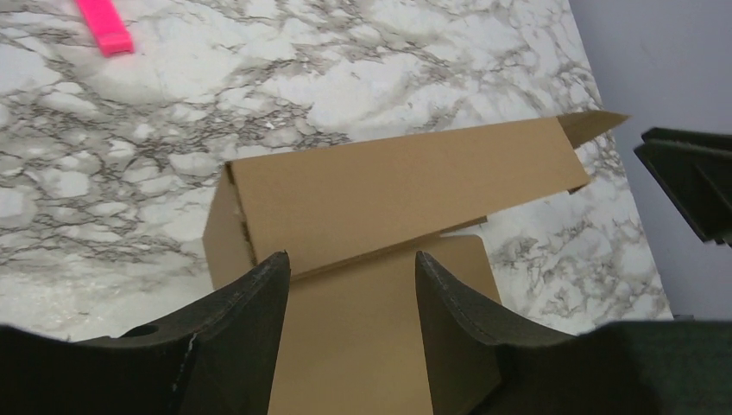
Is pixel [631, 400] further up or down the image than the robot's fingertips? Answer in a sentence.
Pixel [631, 400] is further down in the image.
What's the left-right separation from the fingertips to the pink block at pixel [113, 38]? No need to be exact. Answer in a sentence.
The lateral shift required before the jaws line up with the pink block at pixel [113, 38] is 21 cm to the left.
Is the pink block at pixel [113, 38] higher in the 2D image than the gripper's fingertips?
Yes.
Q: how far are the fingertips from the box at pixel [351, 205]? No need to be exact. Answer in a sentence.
The box at pixel [351, 205] is located 5 cm from the end effector's fingertips.
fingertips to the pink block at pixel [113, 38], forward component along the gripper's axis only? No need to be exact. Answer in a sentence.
The forward offset of the pink block at pixel [113, 38] from the gripper's fingertips along the tool axis is 23 cm.
